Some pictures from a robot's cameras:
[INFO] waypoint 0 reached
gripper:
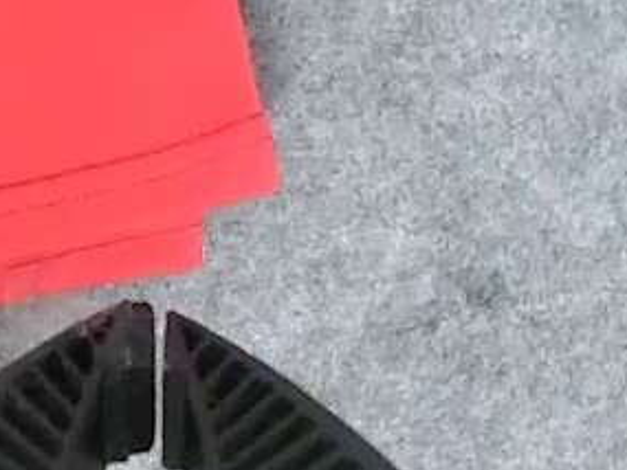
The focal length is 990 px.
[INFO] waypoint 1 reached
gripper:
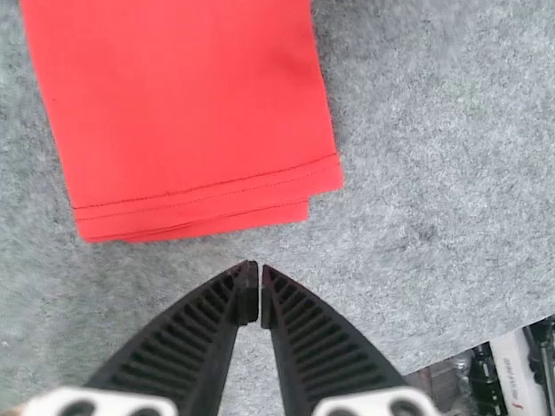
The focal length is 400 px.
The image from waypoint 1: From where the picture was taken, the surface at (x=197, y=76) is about 8.4 inches away.
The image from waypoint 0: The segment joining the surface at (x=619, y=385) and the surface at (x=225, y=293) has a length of 5.2 inches.
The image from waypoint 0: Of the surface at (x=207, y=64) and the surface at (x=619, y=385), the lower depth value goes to the surface at (x=207, y=64).
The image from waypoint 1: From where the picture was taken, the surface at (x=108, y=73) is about 8.3 inches away.
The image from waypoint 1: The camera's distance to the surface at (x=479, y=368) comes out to 46.2 inches.
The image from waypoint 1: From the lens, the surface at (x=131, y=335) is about 10.6 inches away.
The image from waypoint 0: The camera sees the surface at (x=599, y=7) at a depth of 11.9 inches.
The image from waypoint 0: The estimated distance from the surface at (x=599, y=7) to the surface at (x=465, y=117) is 2.1 inches.
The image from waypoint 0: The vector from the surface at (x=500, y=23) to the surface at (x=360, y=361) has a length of 4.3 inches.
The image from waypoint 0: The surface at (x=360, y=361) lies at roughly 11.9 inches from the camera.
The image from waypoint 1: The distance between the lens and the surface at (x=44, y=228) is 9.7 inches.
